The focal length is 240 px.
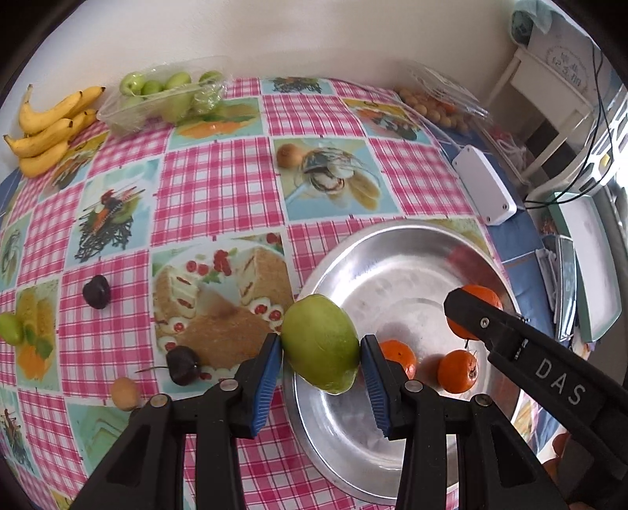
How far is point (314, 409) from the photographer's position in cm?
14.2

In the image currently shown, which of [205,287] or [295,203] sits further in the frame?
[295,203]

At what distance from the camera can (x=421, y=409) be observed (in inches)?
2.47

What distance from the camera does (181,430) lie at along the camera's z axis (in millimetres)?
61

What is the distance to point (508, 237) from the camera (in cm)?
26.7

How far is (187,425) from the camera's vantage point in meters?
0.061

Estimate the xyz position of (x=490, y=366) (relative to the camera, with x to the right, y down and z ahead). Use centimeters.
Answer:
(17.4, 9.1, 18.6)

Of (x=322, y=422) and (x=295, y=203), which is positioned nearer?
(x=322, y=422)

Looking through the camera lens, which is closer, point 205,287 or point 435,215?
point 205,287

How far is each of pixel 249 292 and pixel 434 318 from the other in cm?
15.9

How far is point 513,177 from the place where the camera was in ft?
1.175

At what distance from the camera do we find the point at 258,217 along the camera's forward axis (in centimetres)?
20.0

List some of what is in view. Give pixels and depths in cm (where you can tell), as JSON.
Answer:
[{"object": "white box", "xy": [485, 184], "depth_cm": 24.9}, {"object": "checked tablecloth", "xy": [220, 188], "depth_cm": 20.4}, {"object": "small green fruit", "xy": [10, 328]}, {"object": "steel bowl", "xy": [393, 243], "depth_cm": 19.1}]

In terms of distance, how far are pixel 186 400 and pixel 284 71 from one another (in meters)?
0.464

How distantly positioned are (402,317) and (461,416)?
0.434ft

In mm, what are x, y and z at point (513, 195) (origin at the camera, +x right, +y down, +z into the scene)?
(366, -151, 322)

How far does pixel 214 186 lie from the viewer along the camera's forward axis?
0.668 ft

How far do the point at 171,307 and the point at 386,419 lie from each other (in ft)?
0.543
